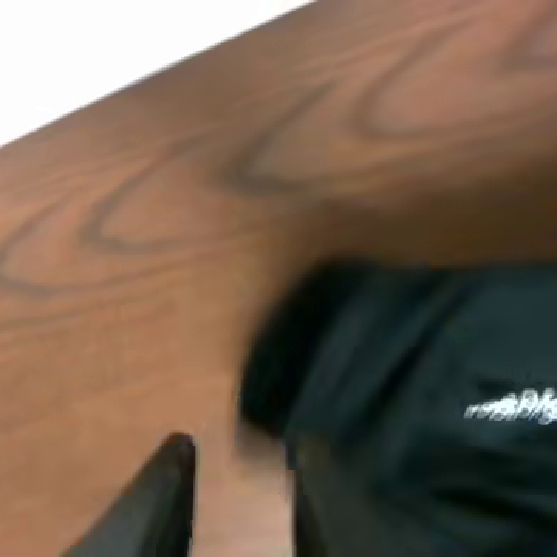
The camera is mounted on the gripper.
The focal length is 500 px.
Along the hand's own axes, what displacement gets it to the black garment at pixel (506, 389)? right: 0.159 meters, down: 0.113 meters, forward: 0.162 meters
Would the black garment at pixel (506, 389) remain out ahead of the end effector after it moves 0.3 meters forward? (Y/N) N
